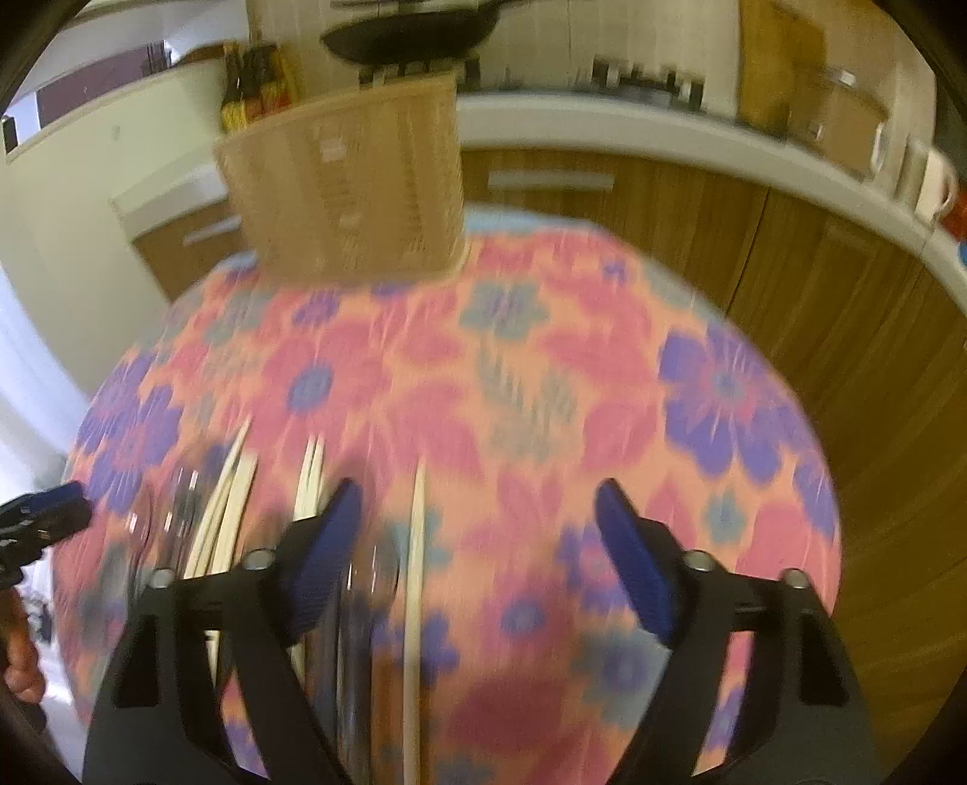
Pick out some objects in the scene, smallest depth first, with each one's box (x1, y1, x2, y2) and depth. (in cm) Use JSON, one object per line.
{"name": "wooden chopstick", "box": [402, 460, 425, 785], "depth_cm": 11.9}
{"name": "wooden chopstick", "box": [207, 451, 257, 679], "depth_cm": 12.8}
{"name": "metal spoon", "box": [337, 537, 400, 785], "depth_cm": 13.2}
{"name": "wooden chopstick", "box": [184, 417, 251, 578], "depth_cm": 13.5}
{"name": "beige woven basket", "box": [216, 75, 466, 284], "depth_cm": 20.2}

